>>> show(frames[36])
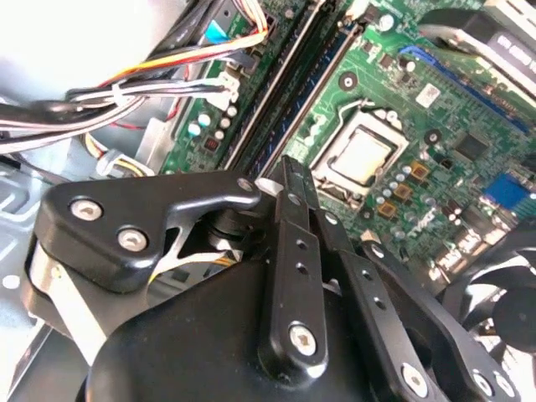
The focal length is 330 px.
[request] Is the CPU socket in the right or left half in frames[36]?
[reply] right
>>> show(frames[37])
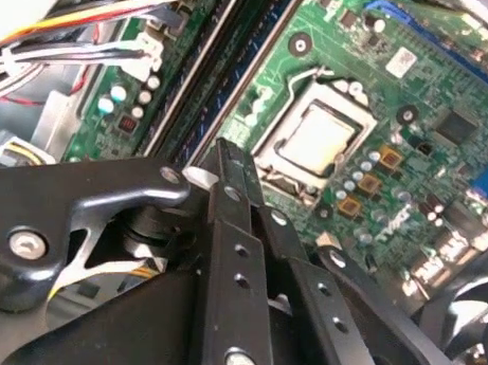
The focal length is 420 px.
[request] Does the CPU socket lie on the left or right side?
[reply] right
